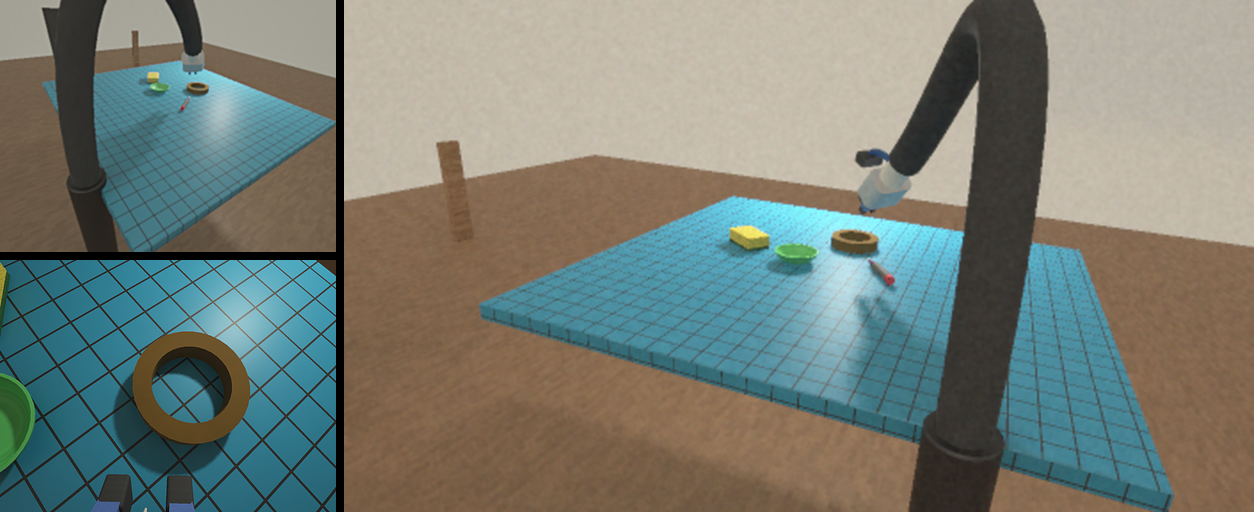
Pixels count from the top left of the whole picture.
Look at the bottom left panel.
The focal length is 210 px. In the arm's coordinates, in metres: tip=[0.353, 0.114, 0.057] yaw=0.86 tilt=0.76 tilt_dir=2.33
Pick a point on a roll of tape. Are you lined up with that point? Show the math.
Roll of tape: pixel (207, 354)
Going straight down, the gripper lands at: (150, 472)
Gap right in the image ≈ 0.053 m
Gap up in the image ≈ 0.113 m
Image right, in the arm's axes = (cos(yaw), sin(yaw)) = (cos(0.86), sin(0.86)) = (0.652, 0.758)
Image up, in the arm's axes = (-sin(yaw), cos(yaw)) = (-0.758, 0.652)
Move = gap right × image right + gap up × image up = 0.053 × (0.652, 0.758) + 0.113 × (-0.758, 0.652) = (-0.051, 0.114) m
New position = tip + move = (0.353, 0.114) + (-0.051, 0.114) = (0.302, 0.228) m
Length of the move = √((-0.051)² + 0.114²) = 0.125 m
Lined up (within 0.02 m)? 0.125 ≥ 0.02, so no
